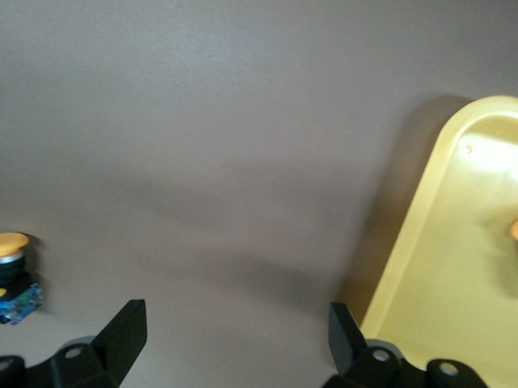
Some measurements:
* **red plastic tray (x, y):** no red plastic tray visible
